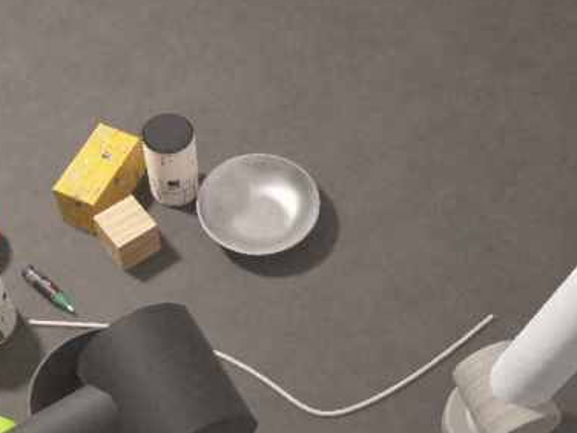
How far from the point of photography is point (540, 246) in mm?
1282

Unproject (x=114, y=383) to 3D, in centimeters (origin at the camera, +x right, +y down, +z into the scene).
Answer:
(-9.5, 9.1, 52.2)

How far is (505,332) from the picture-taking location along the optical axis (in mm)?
1207

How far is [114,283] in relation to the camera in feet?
4.065

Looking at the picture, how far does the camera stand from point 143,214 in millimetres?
1231

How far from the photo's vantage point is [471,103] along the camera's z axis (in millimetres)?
1422

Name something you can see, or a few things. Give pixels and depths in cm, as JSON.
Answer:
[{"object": "cube", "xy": [128, 232], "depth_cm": 121.4}]

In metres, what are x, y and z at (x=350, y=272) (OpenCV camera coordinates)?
(0.082, 0.074, 1.254)

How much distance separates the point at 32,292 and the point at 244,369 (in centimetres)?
29.3

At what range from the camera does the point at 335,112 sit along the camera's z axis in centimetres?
140.7

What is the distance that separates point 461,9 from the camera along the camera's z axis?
1.531 m

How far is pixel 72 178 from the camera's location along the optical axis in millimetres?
1241
